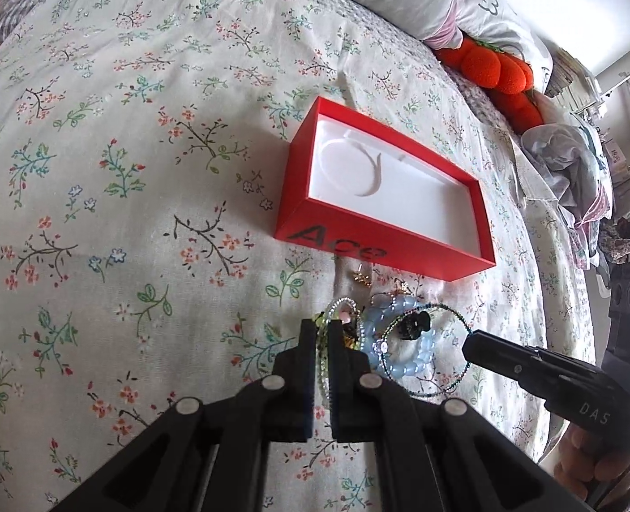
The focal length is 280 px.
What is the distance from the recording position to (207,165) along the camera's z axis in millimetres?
173

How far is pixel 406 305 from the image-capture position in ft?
0.670

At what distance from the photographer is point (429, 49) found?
57.3 centimetres

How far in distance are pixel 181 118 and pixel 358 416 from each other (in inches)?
8.55

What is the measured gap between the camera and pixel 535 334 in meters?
0.315

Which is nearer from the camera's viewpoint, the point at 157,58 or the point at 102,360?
the point at 102,360

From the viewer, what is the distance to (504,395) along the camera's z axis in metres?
0.243

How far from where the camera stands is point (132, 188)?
14.3 centimetres

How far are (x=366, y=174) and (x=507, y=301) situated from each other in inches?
10.81

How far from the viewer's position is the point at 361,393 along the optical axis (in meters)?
0.075

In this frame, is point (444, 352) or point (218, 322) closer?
point (218, 322)

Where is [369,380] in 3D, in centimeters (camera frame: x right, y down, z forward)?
(1.7, 3.9, 7.8)

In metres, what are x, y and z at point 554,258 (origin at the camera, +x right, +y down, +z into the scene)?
(0.495, 0.004, 0.410)

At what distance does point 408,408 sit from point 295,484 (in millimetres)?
124

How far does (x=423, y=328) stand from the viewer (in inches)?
7.56

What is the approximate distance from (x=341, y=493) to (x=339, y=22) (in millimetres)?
531

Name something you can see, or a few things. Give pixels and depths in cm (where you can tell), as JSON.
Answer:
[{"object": "open red box", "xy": [332, 232], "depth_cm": 17.2}, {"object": "thin dark beaded strand", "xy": [439, 311]}, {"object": "light blue bead bracelet", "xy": [421, 358]}]
